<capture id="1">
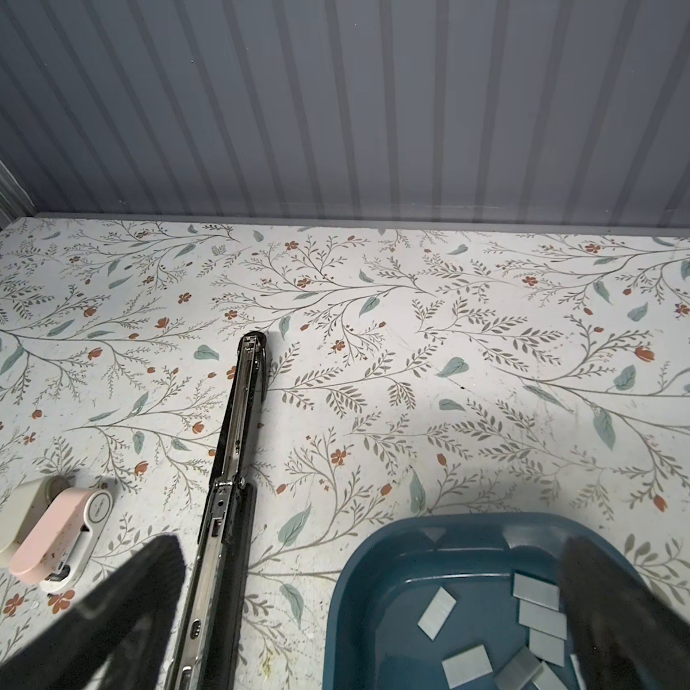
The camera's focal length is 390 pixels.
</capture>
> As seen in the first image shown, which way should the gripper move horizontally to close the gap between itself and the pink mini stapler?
left
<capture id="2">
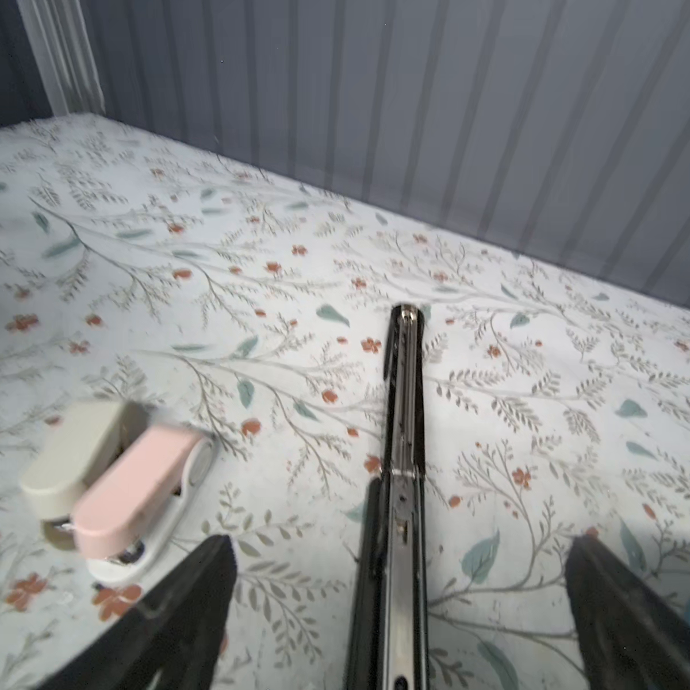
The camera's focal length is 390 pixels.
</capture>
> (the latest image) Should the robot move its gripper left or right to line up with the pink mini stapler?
left
